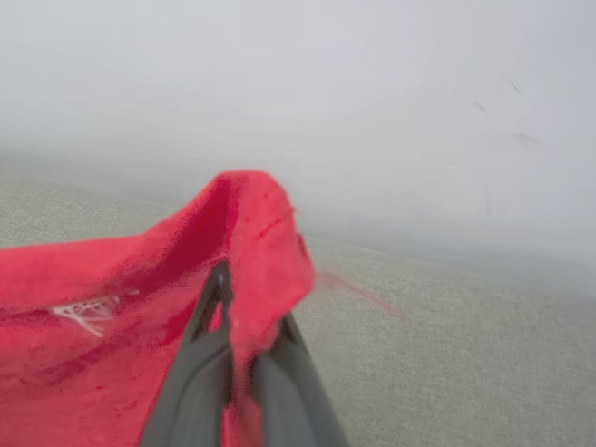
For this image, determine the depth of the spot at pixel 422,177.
53.7 cm
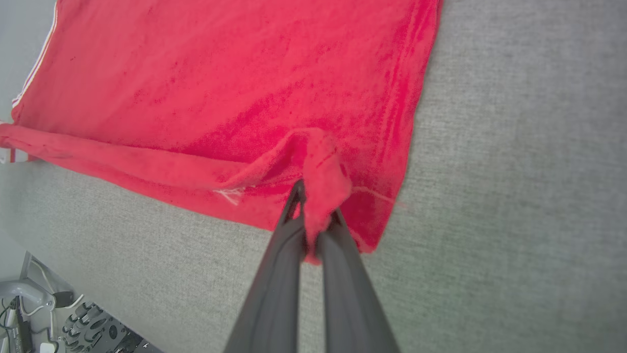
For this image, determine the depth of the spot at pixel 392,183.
12.6 cm
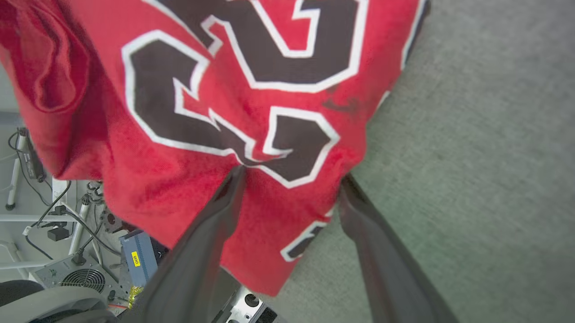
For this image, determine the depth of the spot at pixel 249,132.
8.1 cm
